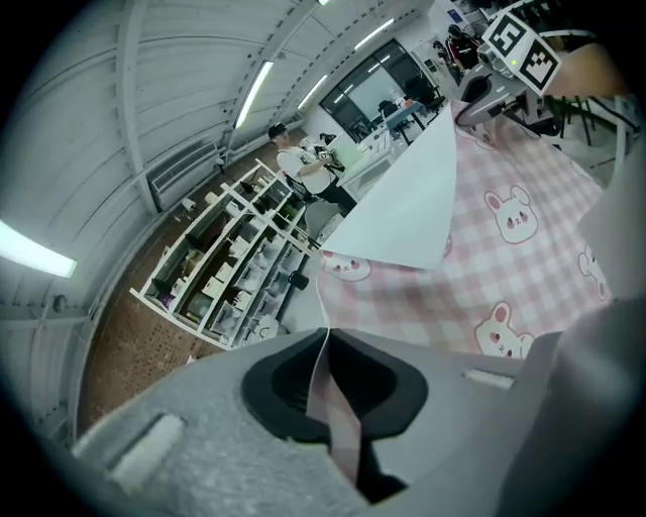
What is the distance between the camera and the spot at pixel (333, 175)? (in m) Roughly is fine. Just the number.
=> 1.5
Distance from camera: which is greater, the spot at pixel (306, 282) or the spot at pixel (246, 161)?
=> spot at pixel (246, 161)
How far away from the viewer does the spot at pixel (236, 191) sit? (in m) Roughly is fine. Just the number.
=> 2.3
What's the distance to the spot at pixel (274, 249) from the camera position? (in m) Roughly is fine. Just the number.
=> 2.4
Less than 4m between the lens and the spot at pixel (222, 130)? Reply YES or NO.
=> YES
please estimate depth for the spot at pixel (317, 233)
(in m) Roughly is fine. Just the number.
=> 1.6
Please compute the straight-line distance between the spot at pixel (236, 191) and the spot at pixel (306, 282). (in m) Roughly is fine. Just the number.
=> 1.9
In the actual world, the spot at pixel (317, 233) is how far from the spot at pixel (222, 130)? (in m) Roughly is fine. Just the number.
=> 2.6
